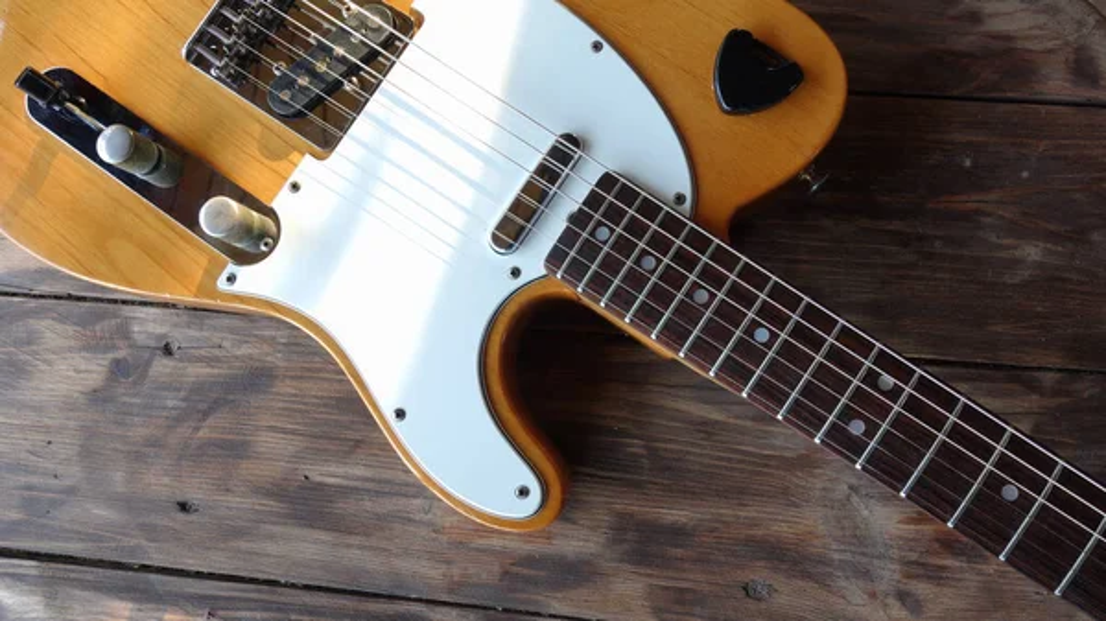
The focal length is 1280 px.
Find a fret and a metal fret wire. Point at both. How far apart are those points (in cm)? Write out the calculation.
Fret: at (633, 257), depth: about 62.1 cm
Metal fret wire: at (1031, 516), depth: about 57.6 cm
Offset in the image plane: about 21.3 cm
Depth offset = 62.1 - 57.6 = 4.5 cm
Straight-line distance = sqrt(offset in the image plane^2 + depth offset^2) = sqrt(21.3^2 + 4.5^2) = 21.8 cm
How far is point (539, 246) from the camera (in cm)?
63.9
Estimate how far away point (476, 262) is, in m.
0.646
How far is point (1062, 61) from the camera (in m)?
0.710
